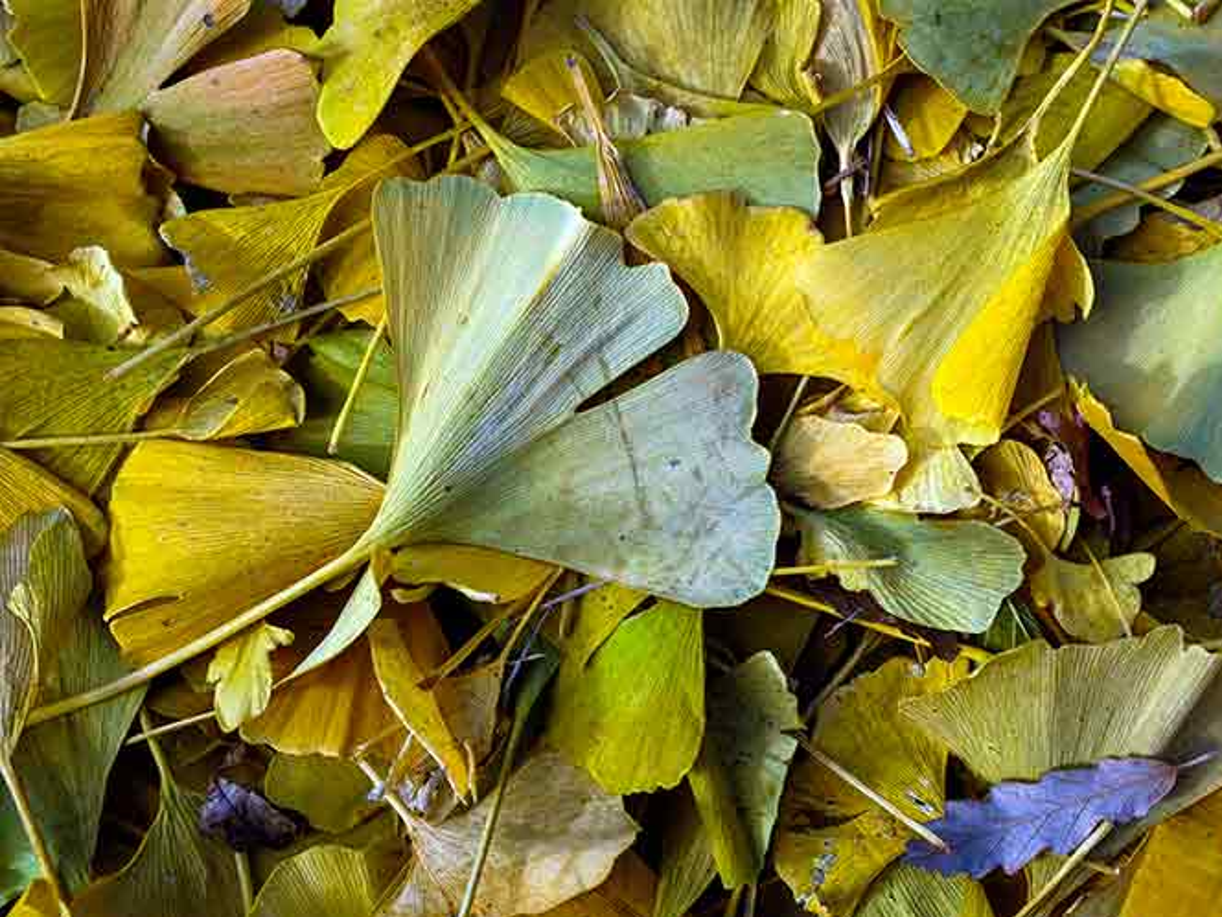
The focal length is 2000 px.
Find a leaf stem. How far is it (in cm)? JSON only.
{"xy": [199, 643], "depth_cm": 29.8}
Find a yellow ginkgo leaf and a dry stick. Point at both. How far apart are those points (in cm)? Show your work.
Yellow ginkgo leaf: at (219, 534), depth ~ 29.9 cm
Dry stick: at (1208, 161), depth ~ 31.2 cm
Offset across the image ~ 16.1 cm
Depth offset = 31.2 - 29.9 = 1.3 cm
Total distance = sqrt(offset across the image**2 + depth offset**2) = sqrt(16.1**2 + 1.3**2) = 16.2 cm
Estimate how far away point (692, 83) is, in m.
0.317
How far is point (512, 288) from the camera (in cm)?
30.1
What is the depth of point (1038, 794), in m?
0.296
